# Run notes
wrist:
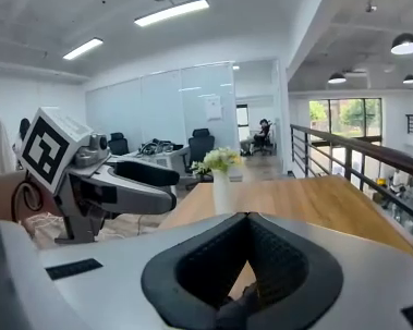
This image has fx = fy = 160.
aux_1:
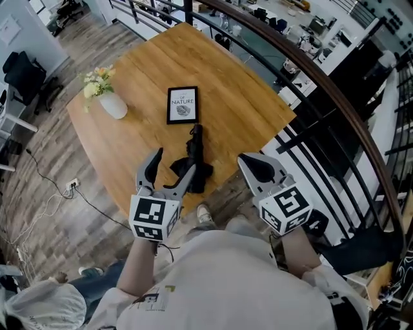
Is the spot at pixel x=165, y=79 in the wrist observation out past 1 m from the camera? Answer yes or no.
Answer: Yes.
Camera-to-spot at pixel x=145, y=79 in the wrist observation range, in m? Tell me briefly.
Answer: Depth: 3.45 m.
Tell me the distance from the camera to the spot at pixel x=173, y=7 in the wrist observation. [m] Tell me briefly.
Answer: Roughly 1.70 m.
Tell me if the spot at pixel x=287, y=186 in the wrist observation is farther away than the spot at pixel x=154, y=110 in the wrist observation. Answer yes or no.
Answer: No.
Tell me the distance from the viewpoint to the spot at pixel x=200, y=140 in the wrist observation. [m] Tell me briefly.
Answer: Looks like 3.11 m.
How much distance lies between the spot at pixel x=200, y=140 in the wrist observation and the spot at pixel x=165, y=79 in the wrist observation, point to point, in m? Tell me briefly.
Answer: approx 1.60 m
